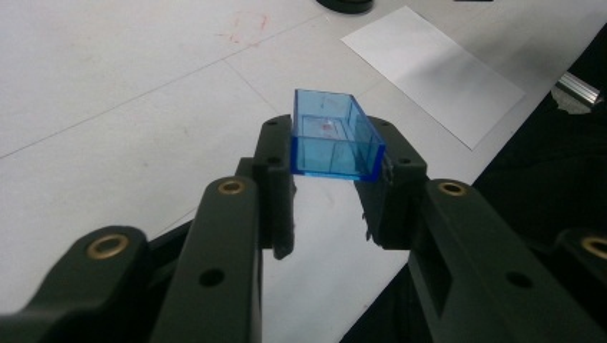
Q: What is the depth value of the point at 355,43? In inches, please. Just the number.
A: 11.1
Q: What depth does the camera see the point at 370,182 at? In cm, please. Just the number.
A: 10.3
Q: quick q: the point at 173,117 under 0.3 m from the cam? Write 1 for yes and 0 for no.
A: 1
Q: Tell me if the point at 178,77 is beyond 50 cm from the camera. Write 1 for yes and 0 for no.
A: 0
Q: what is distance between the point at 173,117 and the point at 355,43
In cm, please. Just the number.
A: 17.3
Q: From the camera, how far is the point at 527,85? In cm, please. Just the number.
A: 29.9
